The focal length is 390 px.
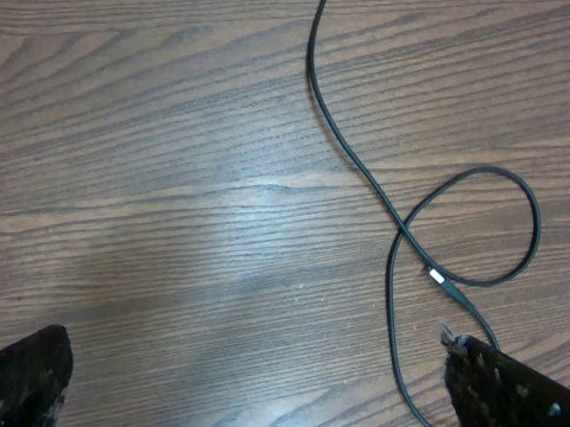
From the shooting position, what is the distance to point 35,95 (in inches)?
10.29

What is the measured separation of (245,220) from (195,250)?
0.043 meters

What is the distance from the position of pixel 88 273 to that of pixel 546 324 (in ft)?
1.208

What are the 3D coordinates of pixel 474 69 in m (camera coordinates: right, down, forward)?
(0.161, -0.123, 0.335)

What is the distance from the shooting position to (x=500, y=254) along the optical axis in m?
0.329

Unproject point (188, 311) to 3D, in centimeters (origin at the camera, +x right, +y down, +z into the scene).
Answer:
(-7.0, 7.1, 27.4)

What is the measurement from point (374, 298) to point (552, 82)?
0.251 metres

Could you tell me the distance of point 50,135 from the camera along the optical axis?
26.2 cm

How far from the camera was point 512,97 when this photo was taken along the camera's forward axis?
1.118ft

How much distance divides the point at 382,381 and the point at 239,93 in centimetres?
24.8

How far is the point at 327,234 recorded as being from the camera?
29.9 cm

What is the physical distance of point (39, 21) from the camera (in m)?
0.265

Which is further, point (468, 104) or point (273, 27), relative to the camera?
point (468, 104)

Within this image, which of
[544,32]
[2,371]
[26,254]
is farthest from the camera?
[544,32]

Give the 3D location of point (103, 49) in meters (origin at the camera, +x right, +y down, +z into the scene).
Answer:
(-0.132, -0.120, 0.273)

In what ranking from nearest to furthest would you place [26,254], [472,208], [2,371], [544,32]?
[2,371], [26,254], [472,208], [544,32]

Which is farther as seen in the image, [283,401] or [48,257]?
[283,401]

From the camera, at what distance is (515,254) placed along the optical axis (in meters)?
0.331

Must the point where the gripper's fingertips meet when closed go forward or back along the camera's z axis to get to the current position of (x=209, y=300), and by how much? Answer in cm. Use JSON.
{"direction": "forward", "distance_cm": 18.3}

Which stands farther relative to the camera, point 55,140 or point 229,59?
point 229,59

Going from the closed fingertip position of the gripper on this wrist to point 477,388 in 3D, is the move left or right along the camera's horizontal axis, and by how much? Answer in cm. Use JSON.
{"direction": "right", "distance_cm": 4.8}

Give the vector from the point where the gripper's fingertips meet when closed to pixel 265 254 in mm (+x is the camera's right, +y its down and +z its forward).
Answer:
(-9, -3, 193)

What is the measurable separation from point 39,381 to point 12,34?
28.2 centimetres

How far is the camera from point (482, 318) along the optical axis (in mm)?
318

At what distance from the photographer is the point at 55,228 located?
259 mm

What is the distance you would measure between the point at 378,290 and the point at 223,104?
0.185m

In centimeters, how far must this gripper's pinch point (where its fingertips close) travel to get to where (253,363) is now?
20.2
